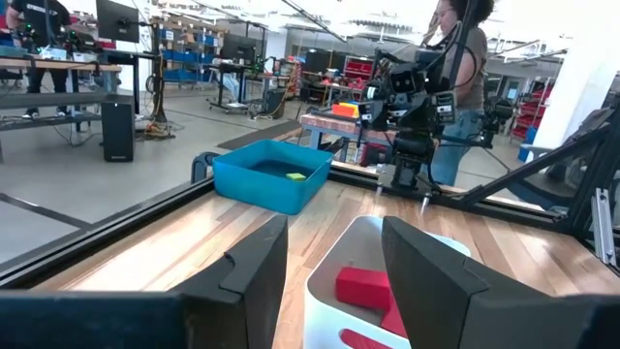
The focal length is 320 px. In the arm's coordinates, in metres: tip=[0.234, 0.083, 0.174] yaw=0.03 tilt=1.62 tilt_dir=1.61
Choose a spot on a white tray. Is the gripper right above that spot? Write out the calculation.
White tray: pixel (355, 246)
Going straight down, the gripper lands: below the picture
Offset right in the picture: about 0.065 m
Offset up in the picture: about 0.269 m
Picture right, in the arm's axes = (cos(yaw), sin(yaw)) = (cos(0.03), sin(0.03)) = (1.000, 0.030)
Picture up, in the arm's axes = (-sin(yaw), cos(yaw)) = (-0.030, 1.000)
Move = offset right * picture right + offset up * picture up = 0.065 * (1.000, 0.030) + 0.269 * (-0.030, 1.000) = (0.057, 0.271) m
Target = tip + move = (0.234, 0.083) + (0.057, 0.271) = (0.291, 0.354) m
Distance to move = sqrt(0.057^2 + 0.271^2) = 0.277 m
Lined up (within 0.02 m)? 0.277 >= 0.02, so no
